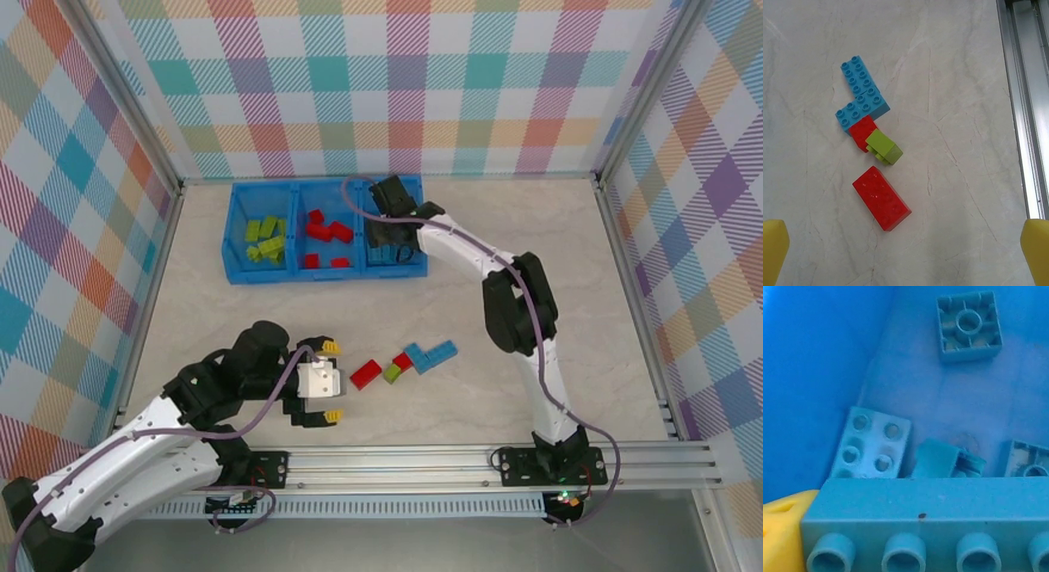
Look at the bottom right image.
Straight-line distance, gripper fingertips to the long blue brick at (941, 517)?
2.4 cm
